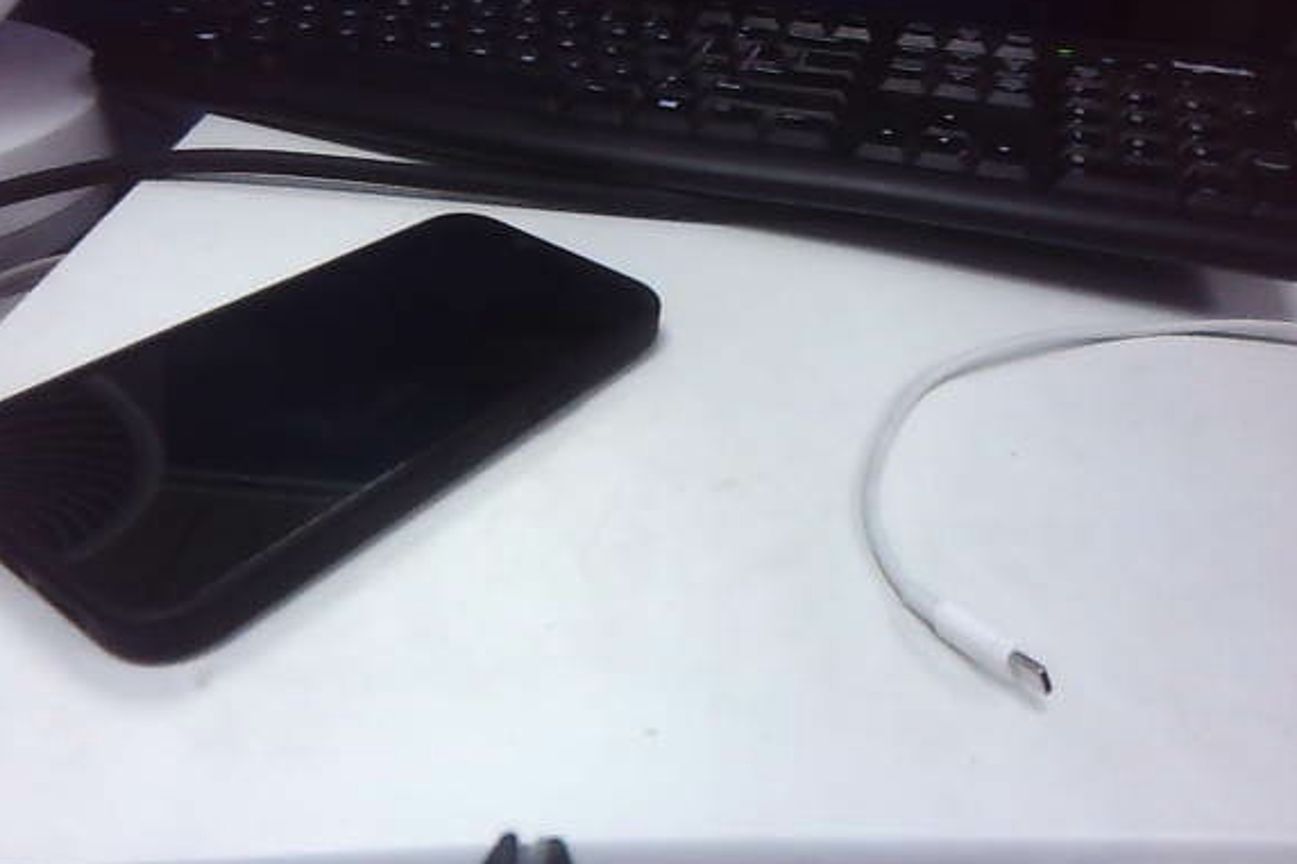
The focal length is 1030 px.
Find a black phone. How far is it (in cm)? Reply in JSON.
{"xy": [175, 481], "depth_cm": 20.8}
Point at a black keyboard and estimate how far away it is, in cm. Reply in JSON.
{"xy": [1073, 144], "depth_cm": 34.0}
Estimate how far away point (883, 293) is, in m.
0.32
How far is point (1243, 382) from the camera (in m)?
0.29
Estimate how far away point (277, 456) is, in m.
0.22
